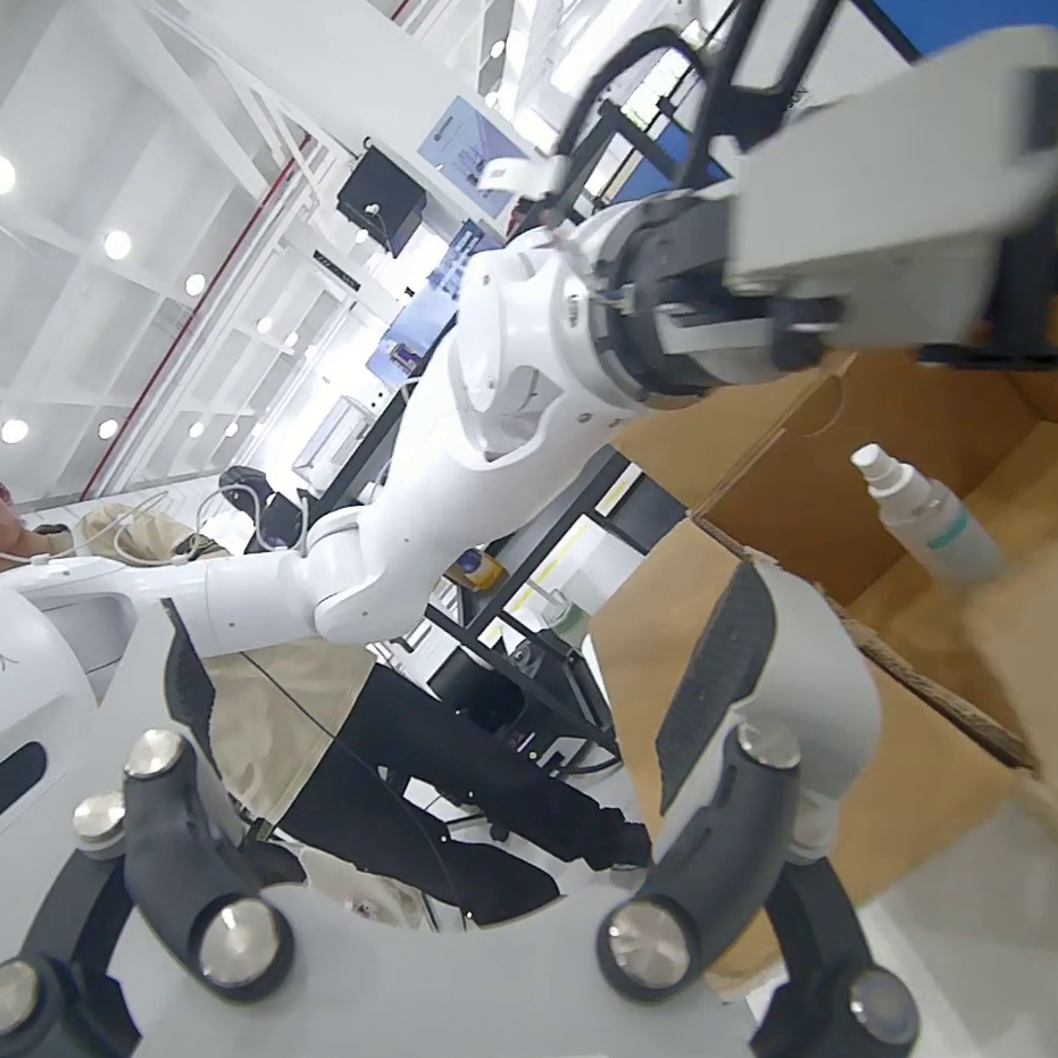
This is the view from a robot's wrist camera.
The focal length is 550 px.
Please report the distance between the lens and the spray bottle. Reply in plain English.
I'd say 31.8 cm.

8 cm of clearance, enough for the spray bottle?
yep

